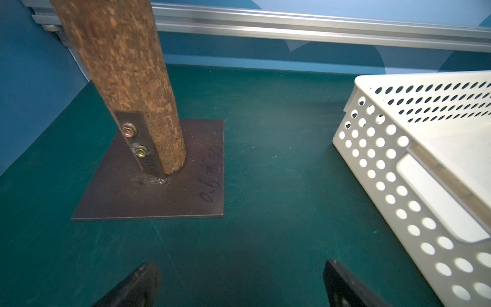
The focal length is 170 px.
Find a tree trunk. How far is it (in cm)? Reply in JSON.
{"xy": [125, 79], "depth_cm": 10.6}
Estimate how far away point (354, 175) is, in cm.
20.3
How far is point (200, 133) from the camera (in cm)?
22.7
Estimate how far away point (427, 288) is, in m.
0.14
